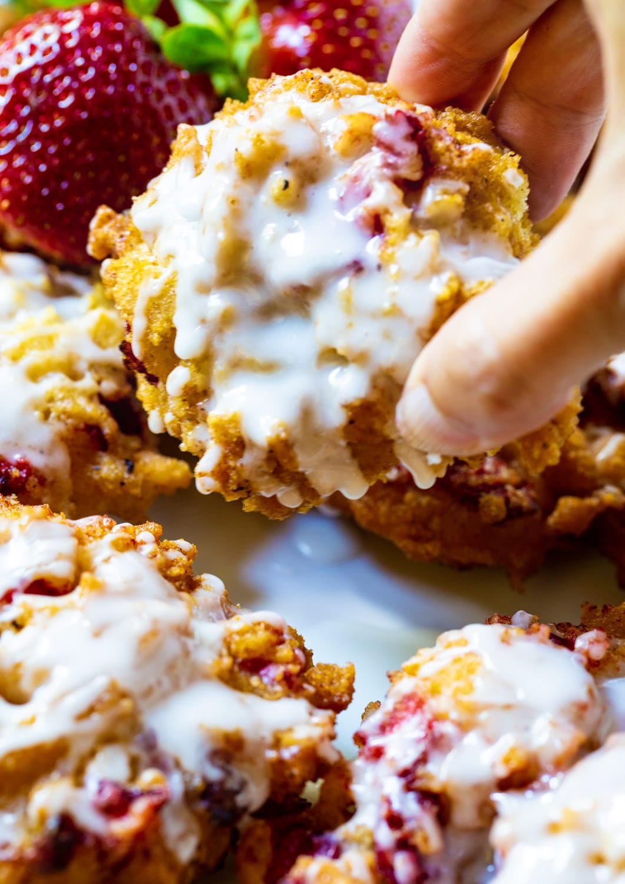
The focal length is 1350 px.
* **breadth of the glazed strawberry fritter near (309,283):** 7.2 cm
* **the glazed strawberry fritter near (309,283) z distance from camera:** 22.2 cm
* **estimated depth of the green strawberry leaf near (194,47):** 31.2 cm
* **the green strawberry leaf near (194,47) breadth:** 1.1 cm
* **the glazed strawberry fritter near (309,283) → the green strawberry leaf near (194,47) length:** 11.4 cm
